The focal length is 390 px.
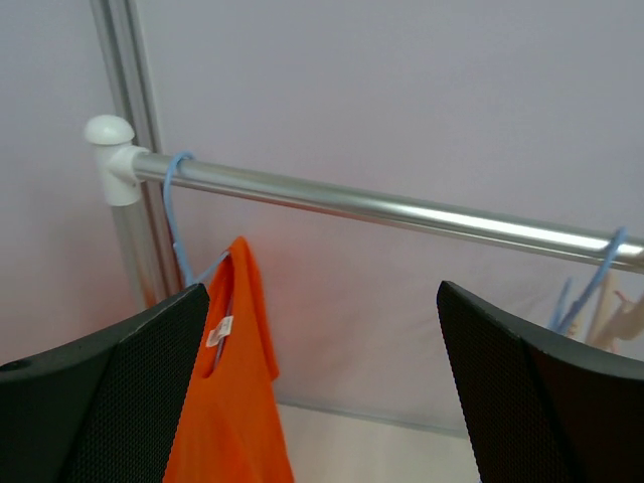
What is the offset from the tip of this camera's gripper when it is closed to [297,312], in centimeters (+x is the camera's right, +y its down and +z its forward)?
(-4.1, 8.7, 45.6)

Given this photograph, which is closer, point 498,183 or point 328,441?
point 498,183

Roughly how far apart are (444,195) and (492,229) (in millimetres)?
246

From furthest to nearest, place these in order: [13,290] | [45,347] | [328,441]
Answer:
1. [328,441]
2. [45,347]
3. [13,290]

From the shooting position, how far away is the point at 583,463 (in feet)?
0.23

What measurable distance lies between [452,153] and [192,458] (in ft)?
1.25

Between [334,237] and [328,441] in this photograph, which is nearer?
[334,237]

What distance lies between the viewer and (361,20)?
379mm

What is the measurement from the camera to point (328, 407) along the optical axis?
0.72m

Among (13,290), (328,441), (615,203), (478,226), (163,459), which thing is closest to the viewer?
(163,459)

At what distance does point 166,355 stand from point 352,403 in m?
0.66

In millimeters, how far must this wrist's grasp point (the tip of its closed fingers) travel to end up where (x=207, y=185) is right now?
149

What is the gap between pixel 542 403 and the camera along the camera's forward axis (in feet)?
0.26

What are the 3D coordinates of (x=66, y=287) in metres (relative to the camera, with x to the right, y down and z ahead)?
(-0.264, 0.044, 0.398)

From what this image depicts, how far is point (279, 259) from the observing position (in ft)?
1.82

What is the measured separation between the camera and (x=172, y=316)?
0.381 ft

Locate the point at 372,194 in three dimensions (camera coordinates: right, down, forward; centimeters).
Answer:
(2.9, -3.1, 24.3)

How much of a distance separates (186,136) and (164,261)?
0.619ft

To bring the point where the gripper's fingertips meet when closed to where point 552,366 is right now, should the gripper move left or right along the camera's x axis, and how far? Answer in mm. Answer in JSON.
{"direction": "right", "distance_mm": 46}

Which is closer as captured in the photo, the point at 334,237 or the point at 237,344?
the point at 237,344

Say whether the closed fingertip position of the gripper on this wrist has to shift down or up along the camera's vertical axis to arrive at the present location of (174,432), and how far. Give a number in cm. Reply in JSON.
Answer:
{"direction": "down", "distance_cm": 3.9}

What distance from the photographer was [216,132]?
1.540ft

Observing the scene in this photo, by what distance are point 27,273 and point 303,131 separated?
0.30 metres

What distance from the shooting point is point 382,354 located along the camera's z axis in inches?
24.75

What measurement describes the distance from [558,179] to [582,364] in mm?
425

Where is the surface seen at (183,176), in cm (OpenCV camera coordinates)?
(-9.6, -4.6, 26.5)

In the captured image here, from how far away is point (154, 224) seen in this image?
52.9 cm
